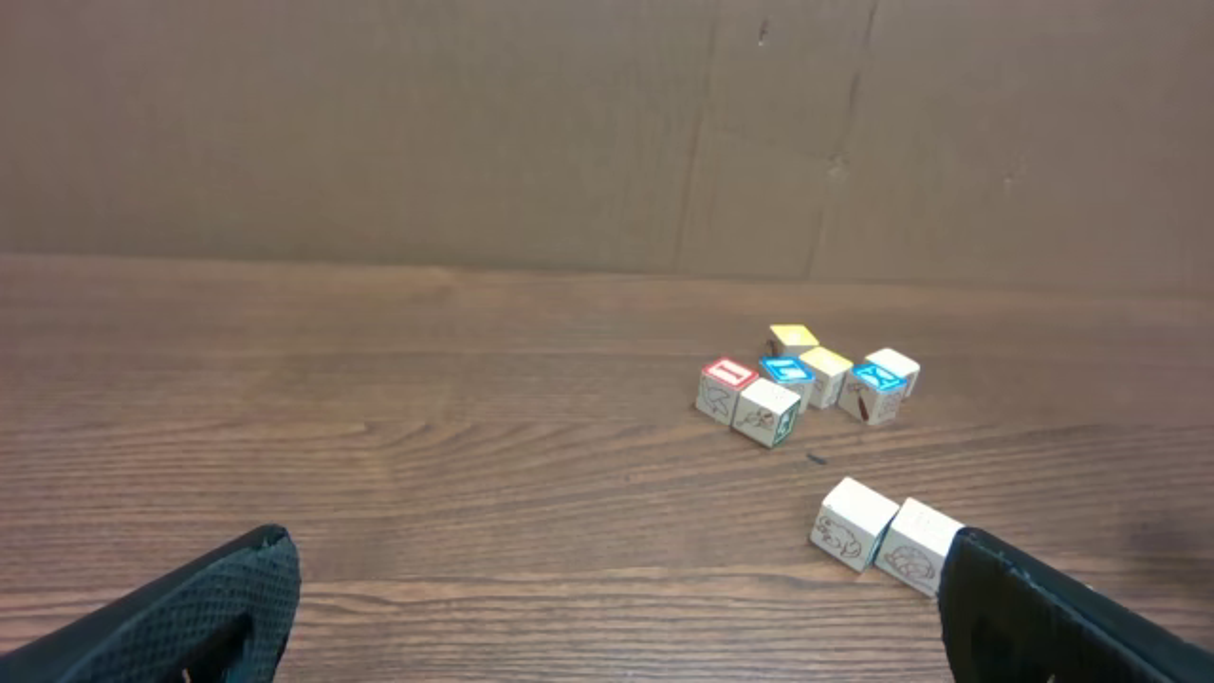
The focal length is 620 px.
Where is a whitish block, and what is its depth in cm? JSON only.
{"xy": [858, 511], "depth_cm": 31.4}
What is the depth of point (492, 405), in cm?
41.4
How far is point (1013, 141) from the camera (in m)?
0.610
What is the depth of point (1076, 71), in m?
0.582
